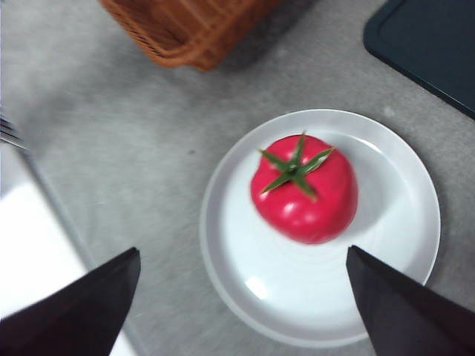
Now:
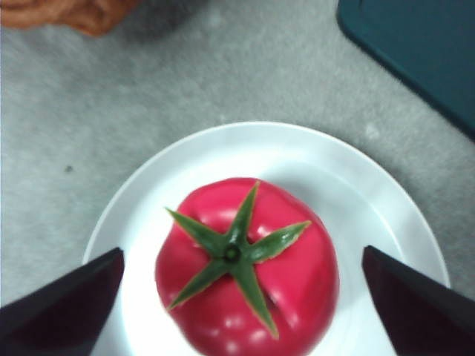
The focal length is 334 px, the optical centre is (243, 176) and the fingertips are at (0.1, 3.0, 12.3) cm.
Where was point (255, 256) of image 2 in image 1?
[305, 170]
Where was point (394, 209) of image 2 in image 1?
[402, 159]
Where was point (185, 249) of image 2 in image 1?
[266, 172]
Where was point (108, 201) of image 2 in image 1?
[217, 165]
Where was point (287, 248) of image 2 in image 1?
[322, 164]
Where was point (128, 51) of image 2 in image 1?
[226, 78]
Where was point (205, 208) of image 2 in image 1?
[277, 149]
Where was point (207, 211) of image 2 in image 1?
[278, 150]
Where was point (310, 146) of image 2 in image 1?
[345, 122]
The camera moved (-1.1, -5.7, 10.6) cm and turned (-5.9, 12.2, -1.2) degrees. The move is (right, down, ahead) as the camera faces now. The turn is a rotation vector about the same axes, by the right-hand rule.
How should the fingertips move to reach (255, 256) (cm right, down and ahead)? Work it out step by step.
In image 1: (305, 170)
Lens distortion: small
With the camera's turn undone = (305, 170) rotated by (5.9, -12.2, 1.2) degrees = (234, 136)
Disparity in y = 136 − 256 = -120 px
Pixels from centre = 136 − 176 = -40 px
Depth = (focal length × move down − pixels from centre × move ahead) / disparity = (334 × (-5.7) − (-40) × 10.6) / (-120) = (-1903.8 − (-424)) / (-120) = -1479.8 / (-120) = 12.3 cm
Right of the camera = (x − centre x) × depth / focal length = (255 − 243) × 12.3 / 334 = 0.4 cm
Down from the camera = (y − centre y) × depth / focal length = (256 − 176) × 12.3 / 334 = 2.9 cm
Offset = (right, down, depth) − fingertips = (0.4, 2.9, 12.3) − (0.1, 3.0, 12.3) = (0.3, -0.1, 0.0) cm
Between the fingers? yes
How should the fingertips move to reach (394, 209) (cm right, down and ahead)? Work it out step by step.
In image 1: (402, 159)
Lens distortion: small
With the camera's turn undone = (402, 159) rotated by (5.9, -12.2, 1.2) degrees = (323, 129)
Disparity in y = 129 − 209 = -80 px
Pixels from centre = 129 − 176 = -47 px
Depth = (focal length × move down − pixels from centre × move ahead) / disparity = (334 × (-5.7) − (-47) × 10.6) / (-80) = (-1903.8 − (-498.2)) / (-80) = -1405.6 / (-80) = 17.6 cm
Right of the camera = (x − centre x) × depth / focal length = (394 − 243) × 17.6 / 334 = 8.0 cm
Down from the camera = (y − centre y) × depth / focal length = (209 − 176) × 17.6 / 334 = 1.7 cm
Offset = (right, down, depth) − fingertips = (8.0, 1.7, 17.6) − (0.1, 3.0, 12.3) = (7.9, -1.3, 5.3) cm
Between the fingers? no
